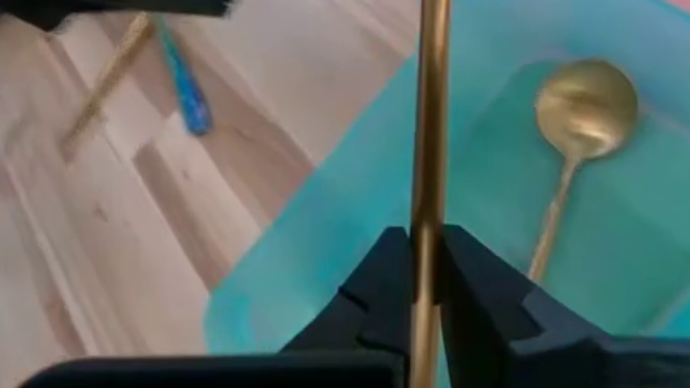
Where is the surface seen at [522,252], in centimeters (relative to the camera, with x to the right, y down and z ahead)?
(7.4, 2.4, 20.9)

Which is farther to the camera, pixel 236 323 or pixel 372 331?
pixel 236 323

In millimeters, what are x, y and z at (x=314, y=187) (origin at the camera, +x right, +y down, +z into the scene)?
(-11, -3, 185)

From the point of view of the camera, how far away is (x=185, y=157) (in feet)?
0.999

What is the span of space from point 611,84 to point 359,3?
0.463 feet

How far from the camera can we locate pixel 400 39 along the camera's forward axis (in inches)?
10.07

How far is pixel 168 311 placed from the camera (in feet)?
0.943

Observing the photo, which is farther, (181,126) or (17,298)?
(17,298)

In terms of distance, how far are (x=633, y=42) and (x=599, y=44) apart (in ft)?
0.058

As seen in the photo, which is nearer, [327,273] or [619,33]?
[619,33]

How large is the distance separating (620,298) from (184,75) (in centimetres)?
26.4

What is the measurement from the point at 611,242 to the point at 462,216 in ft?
0.200

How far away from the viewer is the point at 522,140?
21.7 centimetres

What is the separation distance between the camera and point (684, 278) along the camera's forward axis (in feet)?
0.600

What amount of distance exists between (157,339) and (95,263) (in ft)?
0.231

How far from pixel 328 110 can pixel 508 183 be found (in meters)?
0.102

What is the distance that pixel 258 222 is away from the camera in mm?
272

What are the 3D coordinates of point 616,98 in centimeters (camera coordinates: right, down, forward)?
(10.4, -3.6, 18.6)

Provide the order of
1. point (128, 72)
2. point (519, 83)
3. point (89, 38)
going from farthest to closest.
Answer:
point (89, 38), point (128, 72), point (519, 83)

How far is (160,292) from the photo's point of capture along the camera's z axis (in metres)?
0.292

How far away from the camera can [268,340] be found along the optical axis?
21.0cm

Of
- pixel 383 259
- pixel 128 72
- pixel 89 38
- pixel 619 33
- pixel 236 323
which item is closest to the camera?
pixel 383 259

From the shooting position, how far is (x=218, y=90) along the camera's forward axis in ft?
0.997
